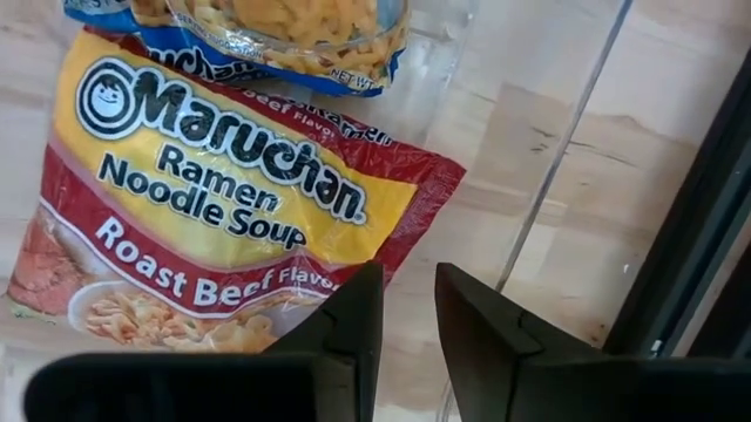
**Question:** Which direction and how far sideways to align the fingertips with the blue noodle packet near (235,35)? I need it in centimetres.
**Answer:** left: 5.1 cm

**Question:** What's the approach-axis offset to the blue noodle packet near (235,35) from the fingertips? I need it in centimetres.
**Answer:** roughly 2.5 cm

